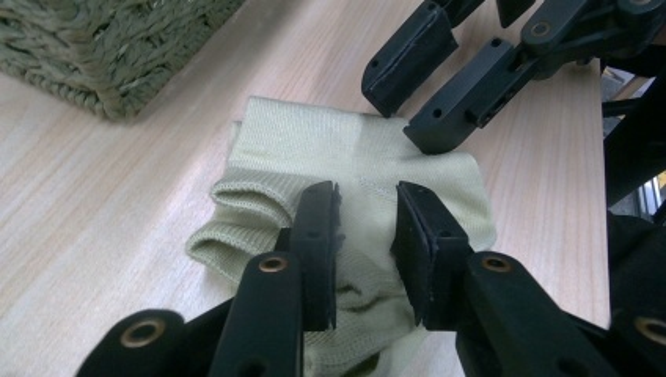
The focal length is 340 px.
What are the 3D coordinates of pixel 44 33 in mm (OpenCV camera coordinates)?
(-82, -44, 97)

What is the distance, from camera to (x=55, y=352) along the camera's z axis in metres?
0.092

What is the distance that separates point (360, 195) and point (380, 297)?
3.0 centimetres

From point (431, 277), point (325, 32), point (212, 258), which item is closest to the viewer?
point (431, 277)

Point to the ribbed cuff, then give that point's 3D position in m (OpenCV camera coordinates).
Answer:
[237, 212], at (-0.027, 0.007, 0.096)

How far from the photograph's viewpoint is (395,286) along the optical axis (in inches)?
3.75

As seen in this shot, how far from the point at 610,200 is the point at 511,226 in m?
0.340

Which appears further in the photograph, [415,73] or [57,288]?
[415,73]

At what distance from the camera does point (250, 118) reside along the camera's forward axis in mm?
111

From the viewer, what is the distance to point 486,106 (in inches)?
4.17

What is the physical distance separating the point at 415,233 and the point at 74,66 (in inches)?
4.56

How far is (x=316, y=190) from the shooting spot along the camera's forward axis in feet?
0.307

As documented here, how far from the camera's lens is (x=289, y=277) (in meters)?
0.063

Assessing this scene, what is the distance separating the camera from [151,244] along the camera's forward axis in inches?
4.29

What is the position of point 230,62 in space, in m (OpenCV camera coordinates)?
(-0.045, -0.055, 0.149)

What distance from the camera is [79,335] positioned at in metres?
0.094

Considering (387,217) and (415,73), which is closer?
(387,217)

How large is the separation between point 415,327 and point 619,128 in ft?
1.200
